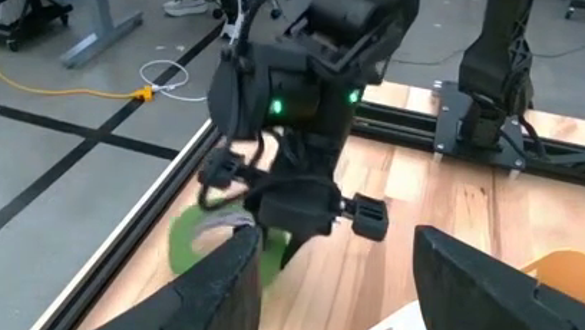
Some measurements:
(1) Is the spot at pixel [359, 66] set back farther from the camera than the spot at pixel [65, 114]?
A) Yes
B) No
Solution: B
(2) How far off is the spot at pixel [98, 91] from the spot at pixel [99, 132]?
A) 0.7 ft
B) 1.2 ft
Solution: B
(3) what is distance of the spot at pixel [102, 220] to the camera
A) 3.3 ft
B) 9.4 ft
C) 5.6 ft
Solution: C
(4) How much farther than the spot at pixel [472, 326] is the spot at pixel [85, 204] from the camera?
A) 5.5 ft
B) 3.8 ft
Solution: A
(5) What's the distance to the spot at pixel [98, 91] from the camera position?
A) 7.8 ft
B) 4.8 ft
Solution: A
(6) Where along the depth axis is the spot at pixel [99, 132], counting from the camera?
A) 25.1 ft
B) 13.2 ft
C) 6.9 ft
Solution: C
